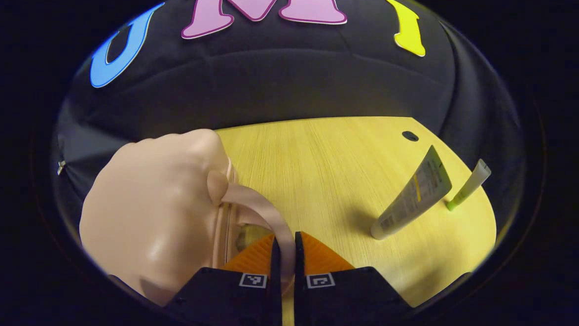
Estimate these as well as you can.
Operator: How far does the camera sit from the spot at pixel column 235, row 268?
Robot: 7.5 centimeters
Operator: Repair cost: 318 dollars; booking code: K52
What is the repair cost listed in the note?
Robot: 318 dollars
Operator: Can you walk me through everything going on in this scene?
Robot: A gripper with orange and black fingers is reaching over a light wooden table and seems to be holding the strap-like handle of a pale pink, rounded case. Two tube-like items stand on the right side of the table. Behind it hangs a dark cloth with large colourful letters on it.
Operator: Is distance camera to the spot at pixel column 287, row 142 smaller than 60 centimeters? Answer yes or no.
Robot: yes
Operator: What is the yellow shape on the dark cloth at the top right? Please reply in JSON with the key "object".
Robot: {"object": "letter I"}
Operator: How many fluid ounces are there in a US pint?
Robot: There are 16 US fluid ounces in a US pint.
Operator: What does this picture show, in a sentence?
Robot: It shows a gripper at the handle of a pale pink case on a light wooden table, with two tubes to the right and colourful letters on a dark backdrop.
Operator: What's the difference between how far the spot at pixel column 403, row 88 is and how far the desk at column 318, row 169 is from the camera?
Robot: 5.8 centimeters
